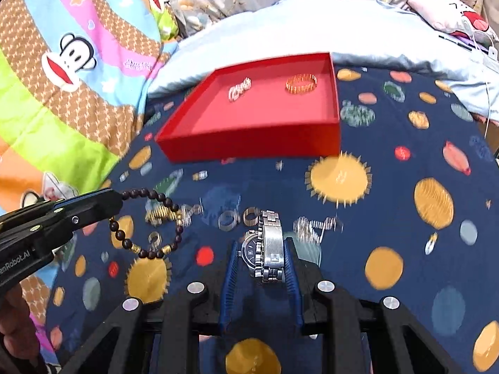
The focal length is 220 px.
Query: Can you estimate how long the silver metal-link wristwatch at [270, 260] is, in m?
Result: approx. 0.043 metres
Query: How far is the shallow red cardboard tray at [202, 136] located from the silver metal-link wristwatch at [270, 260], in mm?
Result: approx. 189 millimetres
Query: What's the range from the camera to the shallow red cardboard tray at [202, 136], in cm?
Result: approx. 25.0 centimetres
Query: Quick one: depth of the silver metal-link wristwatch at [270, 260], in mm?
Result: approx. 110 millimetres
